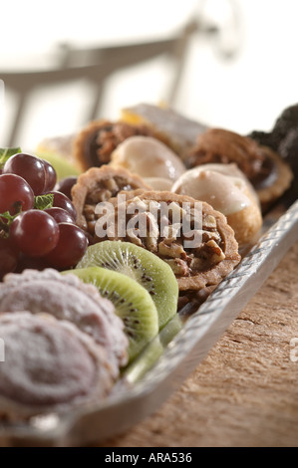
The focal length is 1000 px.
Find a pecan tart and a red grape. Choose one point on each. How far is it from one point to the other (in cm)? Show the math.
Pecan tart: at (176, 235), depth ≈ 49.8 cm
Red grape: at (34, 233), depth ≈ 43.9 cm
Difference in the image plane ≈ 6.4 cm
Depth difference = 49.8 − 43.9 = 5.9 cm
Straight-line distance = √(difference in the image plane² + depth difference²) = √(6.4² + 5.9²) = 8.7 cm
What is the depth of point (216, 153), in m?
0.666
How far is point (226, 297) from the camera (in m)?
0.470
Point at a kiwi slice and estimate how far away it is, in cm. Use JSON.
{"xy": [139, 272], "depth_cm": 47.3}
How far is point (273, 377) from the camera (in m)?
0.458
